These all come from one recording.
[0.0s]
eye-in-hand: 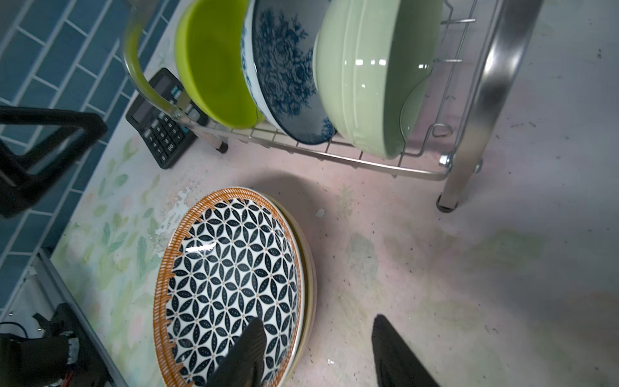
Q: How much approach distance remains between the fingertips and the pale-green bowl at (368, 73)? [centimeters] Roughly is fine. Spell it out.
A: six centimetres
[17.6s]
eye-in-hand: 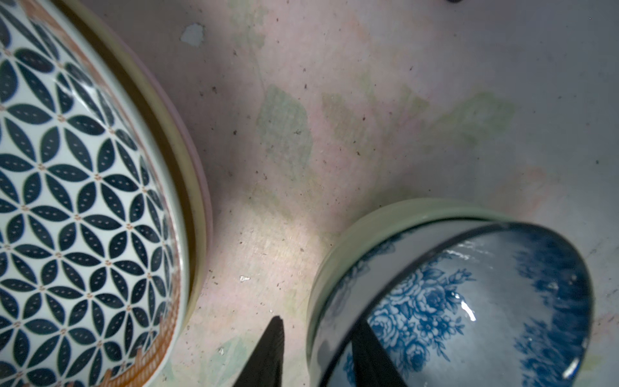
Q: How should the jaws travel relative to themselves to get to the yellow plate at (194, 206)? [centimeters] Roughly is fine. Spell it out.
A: left: five centimetres, then up: four centimetres, then forward: two centimetres
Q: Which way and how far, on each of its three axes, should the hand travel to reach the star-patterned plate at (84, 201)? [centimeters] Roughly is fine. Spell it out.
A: left: eleven centimetres, then up: four centimetres, then forward: four centimetres
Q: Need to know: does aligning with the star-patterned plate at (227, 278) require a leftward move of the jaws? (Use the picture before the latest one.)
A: yep
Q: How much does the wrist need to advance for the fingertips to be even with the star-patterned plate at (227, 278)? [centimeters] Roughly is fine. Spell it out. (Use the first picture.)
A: thirteen centimetres
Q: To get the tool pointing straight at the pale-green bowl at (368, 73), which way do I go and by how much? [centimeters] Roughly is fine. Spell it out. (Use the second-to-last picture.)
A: right: three centimetres, then up: nine centimetres
